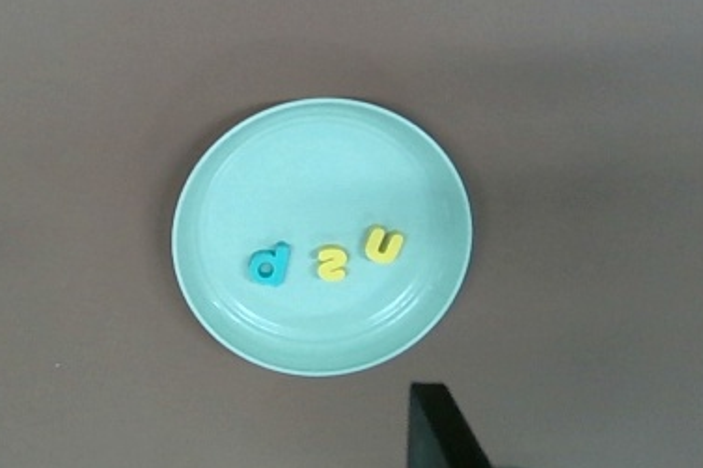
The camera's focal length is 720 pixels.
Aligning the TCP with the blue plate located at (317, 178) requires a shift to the right.
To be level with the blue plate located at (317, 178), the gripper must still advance 32.3 cm.
